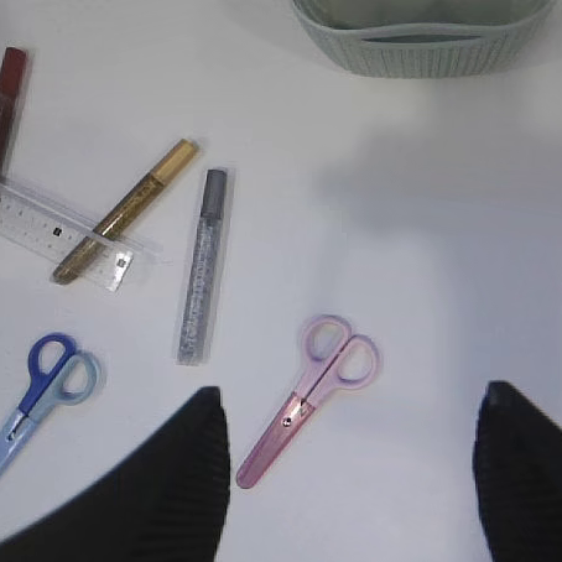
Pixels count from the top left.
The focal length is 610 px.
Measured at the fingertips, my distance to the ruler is 0.361 m.
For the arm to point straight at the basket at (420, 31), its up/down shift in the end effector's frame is 0.057 m up.
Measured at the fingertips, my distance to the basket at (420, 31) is 0.250 m.
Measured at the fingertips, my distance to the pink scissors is 0.275 m.
